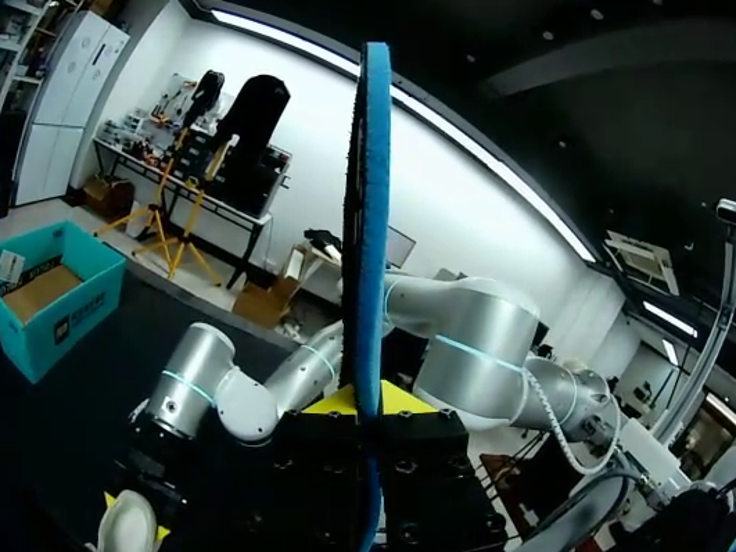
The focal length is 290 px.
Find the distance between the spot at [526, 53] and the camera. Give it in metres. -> About 1.60 metres.
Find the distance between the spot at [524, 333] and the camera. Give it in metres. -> About 0.31 metres.
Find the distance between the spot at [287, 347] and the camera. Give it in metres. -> About 1.00 metres.
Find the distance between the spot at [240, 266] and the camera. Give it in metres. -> About 2.91 metres.
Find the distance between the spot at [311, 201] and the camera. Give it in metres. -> About 3.04 metres.
